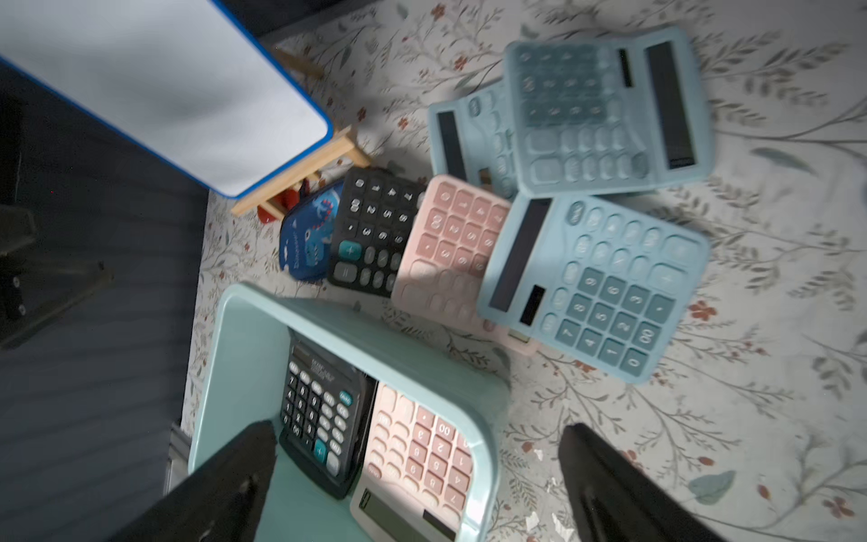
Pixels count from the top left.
Input: Would choosing the black calculator seen at (377, 209) be an error if the request was for whichever of the black calculator seen at (377, 209) and the blue calculator seen at (594, 273) is further left in the image?
Output: no
Input: Would a block dropped immediately to the image-left of the blue calculator seen at (594, 273) crowd the space between the blue calculator seen at (594, 273) and the black calculator seen at (377, 209)?
Output: yes
Input: Which way should the camera turn, left or right, for the pale mint storage box seen at (239, 399) to still be visible after whatever is at the centre of the current view has left the frame?
Output: left
